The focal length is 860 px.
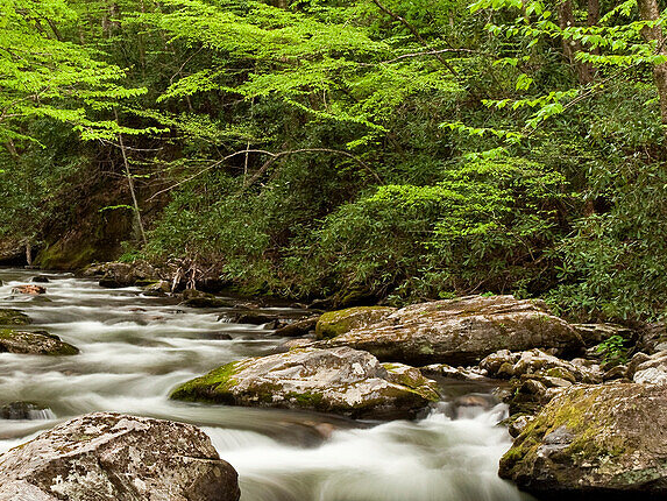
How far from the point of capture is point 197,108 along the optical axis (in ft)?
80.4

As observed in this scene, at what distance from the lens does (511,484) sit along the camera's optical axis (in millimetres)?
7705

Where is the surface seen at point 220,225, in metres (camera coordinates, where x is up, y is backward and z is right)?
(0.59, -20.31, -2.66)

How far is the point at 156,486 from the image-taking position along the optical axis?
21.5ft

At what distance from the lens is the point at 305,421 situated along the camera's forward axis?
9.24m

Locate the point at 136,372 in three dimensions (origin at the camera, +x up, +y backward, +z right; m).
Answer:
(-1.69, -11.98, -2.73)

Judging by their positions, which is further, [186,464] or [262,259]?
[262,259]

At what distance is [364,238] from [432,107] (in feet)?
9.71

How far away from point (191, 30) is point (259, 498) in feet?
38.9

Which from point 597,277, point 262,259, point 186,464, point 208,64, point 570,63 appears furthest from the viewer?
point 208,64

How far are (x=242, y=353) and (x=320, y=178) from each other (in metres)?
7.40

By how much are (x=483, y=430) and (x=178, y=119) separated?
1443 cm

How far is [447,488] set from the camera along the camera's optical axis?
7909 millimetres

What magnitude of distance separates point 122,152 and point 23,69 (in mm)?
10306

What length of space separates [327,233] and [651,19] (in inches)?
405

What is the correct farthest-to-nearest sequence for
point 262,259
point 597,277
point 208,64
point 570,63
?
point 208,64, point 262,259, point 570,63, point 597,277

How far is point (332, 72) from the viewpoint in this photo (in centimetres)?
1703

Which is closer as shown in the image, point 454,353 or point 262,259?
point 454,353

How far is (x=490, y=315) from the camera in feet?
39.2

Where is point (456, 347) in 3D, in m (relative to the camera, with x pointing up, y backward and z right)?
(-1.32, -11.68, 1.68)

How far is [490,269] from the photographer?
47.7 feet

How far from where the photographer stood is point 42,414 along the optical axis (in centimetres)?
938

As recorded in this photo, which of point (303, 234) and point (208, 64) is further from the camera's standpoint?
point (208, 64)
